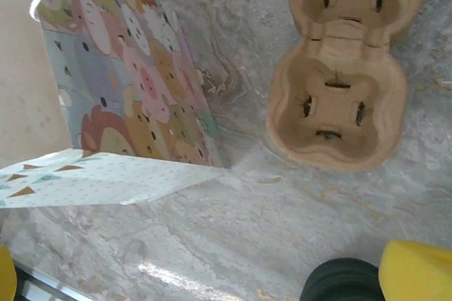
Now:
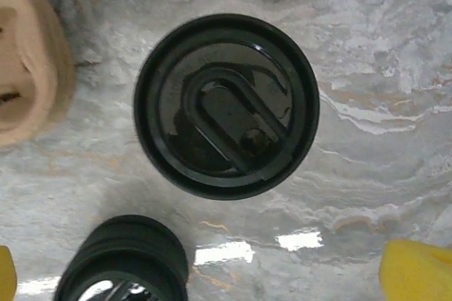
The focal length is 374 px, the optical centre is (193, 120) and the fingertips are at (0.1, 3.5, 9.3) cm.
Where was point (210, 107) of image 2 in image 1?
out of view
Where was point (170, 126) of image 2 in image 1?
out of view
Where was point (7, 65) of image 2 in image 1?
[341, 112]
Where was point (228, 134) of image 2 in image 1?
out of view
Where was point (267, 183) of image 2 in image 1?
out of view
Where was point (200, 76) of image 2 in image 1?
out of view
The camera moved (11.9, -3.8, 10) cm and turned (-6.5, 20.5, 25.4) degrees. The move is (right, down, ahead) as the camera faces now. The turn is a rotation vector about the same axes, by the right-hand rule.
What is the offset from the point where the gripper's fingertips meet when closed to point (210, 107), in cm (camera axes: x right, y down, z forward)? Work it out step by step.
Same point in image 1: out of view, so can't triangulate
Estimated depth ≈ 16.5 cm
Right of the camera = (x - centre x) · depth / focal length = (210 - 193) · 16.5 / 374 = 0.8 cm
Down from the camera = (y - centre y) · depth / focal length = (107 - 120) · 16.5 / 374 = -0.6 cm
From the fingertips = (right, down, depth) - fingertips = (0.8, -0.6, 16.5) - (0.1, 3.5, 9.3) = (0.7, -4.1, 7.2) cm
If I closed now, would that point be between the fingertips? no
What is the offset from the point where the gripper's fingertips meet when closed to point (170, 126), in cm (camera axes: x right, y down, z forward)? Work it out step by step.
Same point in image 1: out of view, so can't triangulate
Estimated depth ≈ 17.0 cm
Right of the camera = (x - centre x) · depth / focal length = (170 - 193) · 17.0 / 374 = -1.0 cm
Down from the camera = (y - centre y) · depth / focal length = (126 - 120) · 17.0 / 374 = 0.3 cm
From the fingertips = (right, down, depth) - fingertips = (-1.0, 0.3, 17.0) - (0.1, 3.5, 9.3) = (-1.1, -3.2, 7.7) cm
If I closed now, would that point be between the fingertips? no
